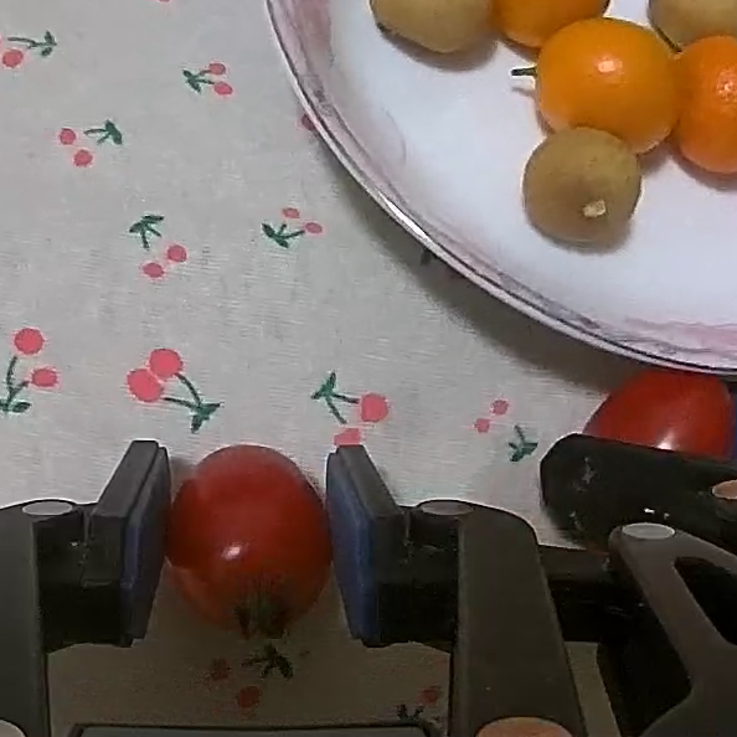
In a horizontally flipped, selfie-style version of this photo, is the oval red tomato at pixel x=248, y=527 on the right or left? right
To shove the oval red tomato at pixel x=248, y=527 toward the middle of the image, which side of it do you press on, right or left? left
